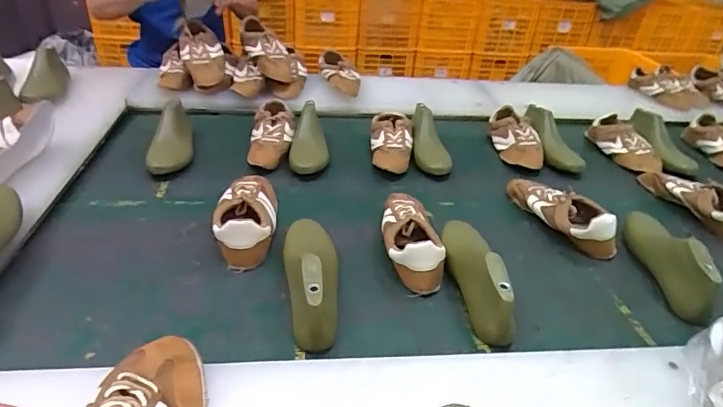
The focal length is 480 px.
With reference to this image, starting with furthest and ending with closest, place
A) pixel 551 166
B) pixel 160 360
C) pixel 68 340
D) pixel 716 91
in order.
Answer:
pixel 716 91 → pixel 551 166 → pixel 68 340 → pixel 160 360

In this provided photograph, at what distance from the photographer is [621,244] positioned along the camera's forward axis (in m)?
0.900

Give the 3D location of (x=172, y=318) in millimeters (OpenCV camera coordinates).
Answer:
(-269, 163, 679)

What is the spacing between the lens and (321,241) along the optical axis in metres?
0.753

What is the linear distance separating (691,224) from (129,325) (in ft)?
3.549

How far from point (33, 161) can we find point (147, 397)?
2.047 ft

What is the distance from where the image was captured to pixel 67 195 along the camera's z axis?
0.899 metres

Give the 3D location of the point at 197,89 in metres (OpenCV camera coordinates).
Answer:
(-0.418, -0.291, 1.215)

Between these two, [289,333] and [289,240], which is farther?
[289,240]

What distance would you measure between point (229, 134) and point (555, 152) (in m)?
0.806

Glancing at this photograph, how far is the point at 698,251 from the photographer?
77.0 cm

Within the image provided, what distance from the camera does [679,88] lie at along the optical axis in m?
1.545

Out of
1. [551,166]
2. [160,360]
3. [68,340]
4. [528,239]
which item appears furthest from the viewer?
[551,166]

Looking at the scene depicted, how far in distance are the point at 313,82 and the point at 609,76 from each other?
1827mm

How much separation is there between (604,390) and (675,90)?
4.356 feet

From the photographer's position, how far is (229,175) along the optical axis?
101.1 centimetres

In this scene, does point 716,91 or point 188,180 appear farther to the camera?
point 716,91

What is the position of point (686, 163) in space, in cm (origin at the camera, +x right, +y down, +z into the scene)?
(84.3, -10.3, 123.6)

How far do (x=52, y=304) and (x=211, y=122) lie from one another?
2.014 ft

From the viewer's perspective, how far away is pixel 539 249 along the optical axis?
897mm

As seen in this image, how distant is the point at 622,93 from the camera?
1.626m

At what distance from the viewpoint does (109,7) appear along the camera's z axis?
1335 millimetres

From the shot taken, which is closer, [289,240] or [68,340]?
[68,340]
